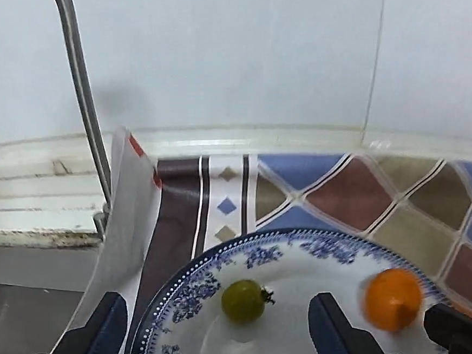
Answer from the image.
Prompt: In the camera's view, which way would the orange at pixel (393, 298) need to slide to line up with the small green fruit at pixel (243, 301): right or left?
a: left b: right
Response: a

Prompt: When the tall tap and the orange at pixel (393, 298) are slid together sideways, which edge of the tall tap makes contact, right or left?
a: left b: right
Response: b

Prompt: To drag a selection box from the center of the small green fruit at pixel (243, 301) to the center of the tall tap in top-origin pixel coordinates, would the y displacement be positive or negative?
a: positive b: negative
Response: b

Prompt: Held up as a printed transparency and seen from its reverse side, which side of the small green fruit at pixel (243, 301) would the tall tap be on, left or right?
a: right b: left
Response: a

